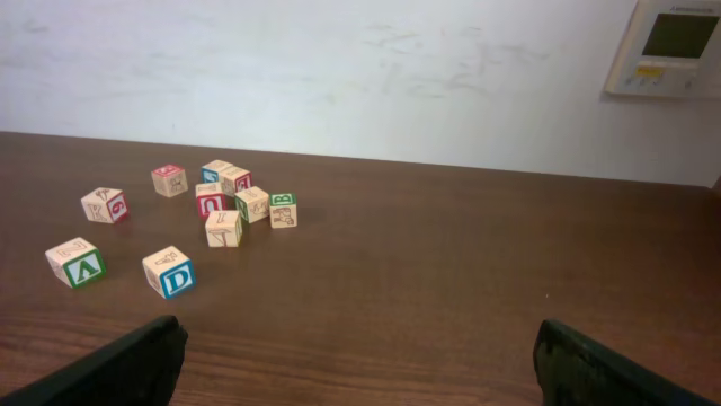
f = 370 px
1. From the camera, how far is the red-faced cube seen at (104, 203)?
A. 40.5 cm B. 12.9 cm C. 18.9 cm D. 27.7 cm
A
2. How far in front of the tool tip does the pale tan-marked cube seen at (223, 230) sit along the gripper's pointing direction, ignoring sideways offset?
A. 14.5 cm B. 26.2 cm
B
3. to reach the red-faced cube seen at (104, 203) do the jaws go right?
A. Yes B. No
B
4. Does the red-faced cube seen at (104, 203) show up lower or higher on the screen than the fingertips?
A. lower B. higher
B
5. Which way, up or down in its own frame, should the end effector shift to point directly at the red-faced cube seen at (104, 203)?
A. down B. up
A
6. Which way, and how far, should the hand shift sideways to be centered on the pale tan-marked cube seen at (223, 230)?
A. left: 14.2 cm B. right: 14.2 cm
A
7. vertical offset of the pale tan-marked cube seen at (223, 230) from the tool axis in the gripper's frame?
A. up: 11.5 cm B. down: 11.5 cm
B
